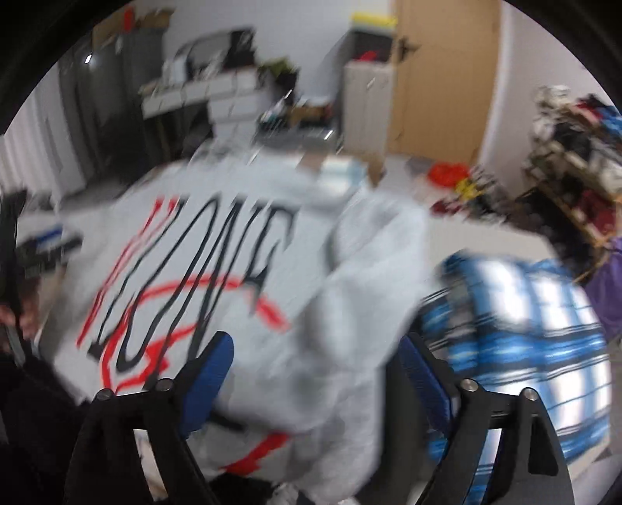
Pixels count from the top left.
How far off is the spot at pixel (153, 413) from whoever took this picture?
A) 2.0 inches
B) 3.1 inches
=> A) 2.0 inches
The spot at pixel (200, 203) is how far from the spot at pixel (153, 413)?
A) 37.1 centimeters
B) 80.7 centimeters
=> A) 37.1 centimeters
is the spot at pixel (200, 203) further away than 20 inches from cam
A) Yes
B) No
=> B) No
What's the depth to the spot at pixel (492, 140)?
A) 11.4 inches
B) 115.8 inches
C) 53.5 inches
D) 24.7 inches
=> C) 53.5 inches
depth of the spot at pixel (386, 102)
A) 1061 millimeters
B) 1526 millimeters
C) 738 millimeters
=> A) 1061 millimeters
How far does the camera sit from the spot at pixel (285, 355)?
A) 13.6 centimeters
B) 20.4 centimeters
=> B) 20.4 centimeters
